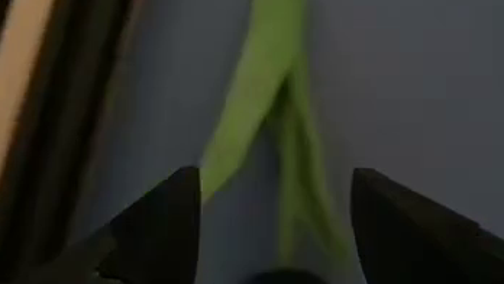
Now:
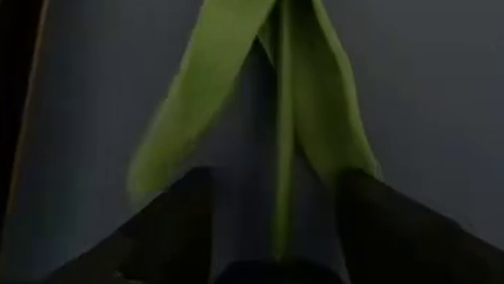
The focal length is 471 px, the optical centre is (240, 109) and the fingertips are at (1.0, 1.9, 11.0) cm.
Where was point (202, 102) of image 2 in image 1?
[225, 162]
